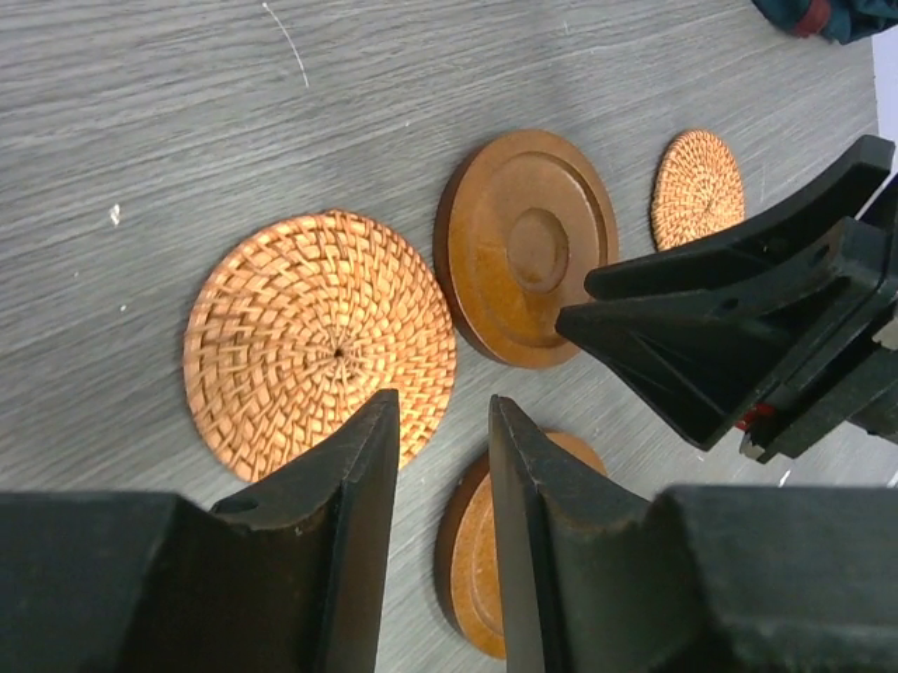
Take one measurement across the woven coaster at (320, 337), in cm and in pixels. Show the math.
Actual size: about 10.5 cm
Opposite edges: (182, 356), (453, 330)
Size in pixels = sqrt((453 - 182)^2 + (356 - 330)^2) = 272 px
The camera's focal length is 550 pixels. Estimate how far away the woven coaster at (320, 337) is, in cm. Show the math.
Distance from the camera = focal length * actual size / size in pixels = 550 * 10.5 / 272 = 21.2 cm
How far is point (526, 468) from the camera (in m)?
0.09
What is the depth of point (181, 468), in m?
0.18
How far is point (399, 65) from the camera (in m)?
0.22
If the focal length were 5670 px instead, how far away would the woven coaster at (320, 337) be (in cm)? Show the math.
Distance from the camera = focal length * actual size / size in pixels = 5670 * 10.5 / 272 = 218.9 cm
